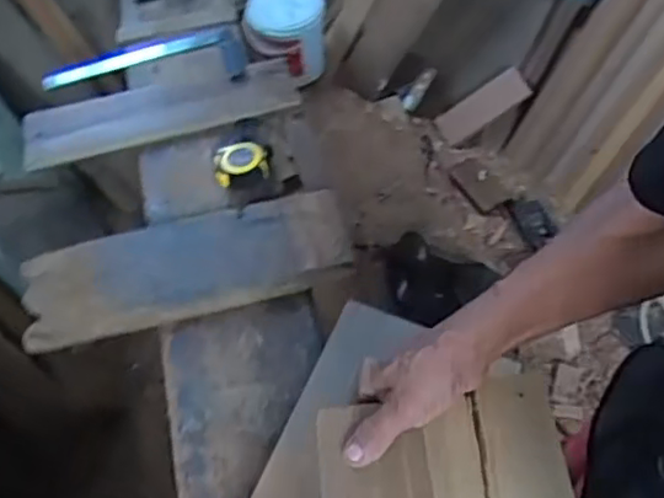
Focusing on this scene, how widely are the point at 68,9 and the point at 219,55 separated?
1.441ft

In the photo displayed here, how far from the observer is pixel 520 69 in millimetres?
1753

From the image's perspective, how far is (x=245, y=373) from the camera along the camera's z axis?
2.703 feet

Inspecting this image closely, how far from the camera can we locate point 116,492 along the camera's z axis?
1.210 meters

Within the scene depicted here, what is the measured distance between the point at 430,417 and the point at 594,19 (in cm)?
127.6

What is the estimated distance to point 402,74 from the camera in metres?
1.915

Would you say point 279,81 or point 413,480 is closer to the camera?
point 413,480

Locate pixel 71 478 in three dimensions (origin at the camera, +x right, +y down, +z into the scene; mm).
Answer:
(-431, 376, 1235)

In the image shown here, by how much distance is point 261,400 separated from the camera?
31.71 inches

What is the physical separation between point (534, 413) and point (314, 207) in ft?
1.261

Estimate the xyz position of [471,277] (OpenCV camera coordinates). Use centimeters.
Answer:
(25.8, 4.9, 141.6)

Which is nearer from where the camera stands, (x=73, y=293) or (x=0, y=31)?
(x=73, y=293)

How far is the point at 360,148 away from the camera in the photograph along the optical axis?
175.5cm

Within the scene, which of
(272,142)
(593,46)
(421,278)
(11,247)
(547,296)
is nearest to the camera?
(547,296)

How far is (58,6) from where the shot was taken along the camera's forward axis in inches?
51.73

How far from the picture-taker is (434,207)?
171.2 centimetres

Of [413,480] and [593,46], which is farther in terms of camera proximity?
[593,46]

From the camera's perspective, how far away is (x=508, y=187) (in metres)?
1.749

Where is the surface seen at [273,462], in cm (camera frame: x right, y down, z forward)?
(-5.8, 20.4, 73.6)

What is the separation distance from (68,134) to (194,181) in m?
0.217

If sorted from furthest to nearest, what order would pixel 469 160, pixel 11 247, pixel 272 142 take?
pixel 469 160
pixel 11 247
pixel 272 142

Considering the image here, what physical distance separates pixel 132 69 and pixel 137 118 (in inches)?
3.67

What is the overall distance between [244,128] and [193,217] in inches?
6.06
